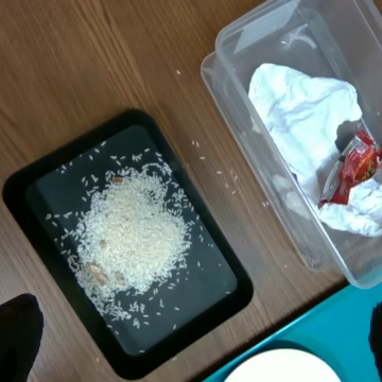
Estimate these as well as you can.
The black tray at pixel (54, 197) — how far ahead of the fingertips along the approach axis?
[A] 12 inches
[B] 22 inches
A

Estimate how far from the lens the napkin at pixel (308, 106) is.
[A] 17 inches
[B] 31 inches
A

